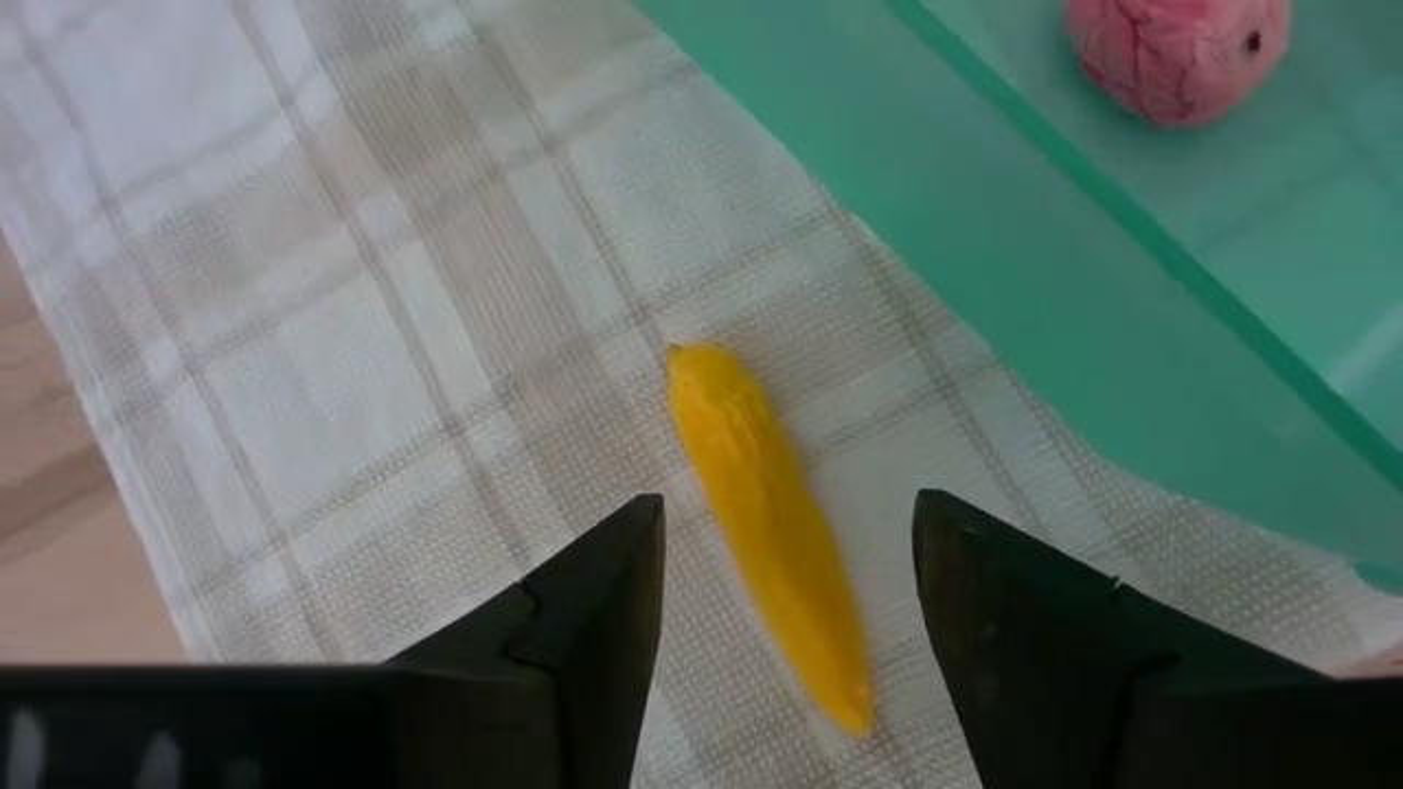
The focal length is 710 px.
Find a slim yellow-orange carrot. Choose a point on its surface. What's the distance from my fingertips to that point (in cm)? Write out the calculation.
Where the fingertips would meet: at (773, 525), depth ≈ 11.0 cm
Slim yellow-orange carrot: at (742, 456), depth ≈ 11.3 cm
Forward = object depth − fingertip depth = 11.3 − 11.0 = 0.3 cm
Right of the fingertips ≈ -0.5 cm
Down from the fingertips ≈ -1.0 cm
Total distance = √(forward² + right² + down²) = √(0.3² + (-0.5)² + (-1.0)²) = 1.2 cm
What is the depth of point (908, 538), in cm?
9.0
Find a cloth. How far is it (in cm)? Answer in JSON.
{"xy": [382, 215], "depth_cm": 12.7}
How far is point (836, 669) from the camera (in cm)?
11.0
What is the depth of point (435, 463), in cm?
12.1
